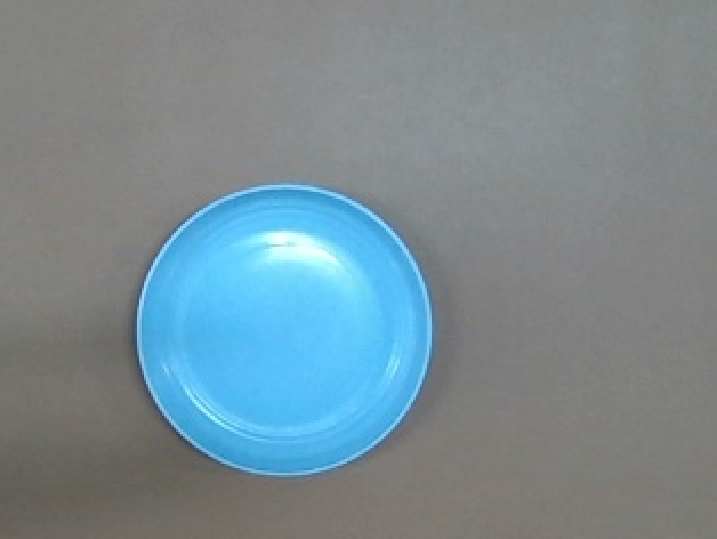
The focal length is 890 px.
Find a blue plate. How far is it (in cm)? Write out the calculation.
Location: (284, 302)
Edges: (138, 330), (430, 330)
Size in the image = 430 - 138 = 292 px
Real size ≈ 19.5 cm
Depth = focal length · real size / size in the image = 890 · 19.5 / 292 = 59.4 cm
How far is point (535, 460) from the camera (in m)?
0.624
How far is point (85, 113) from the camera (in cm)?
59.1
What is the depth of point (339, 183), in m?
0.597
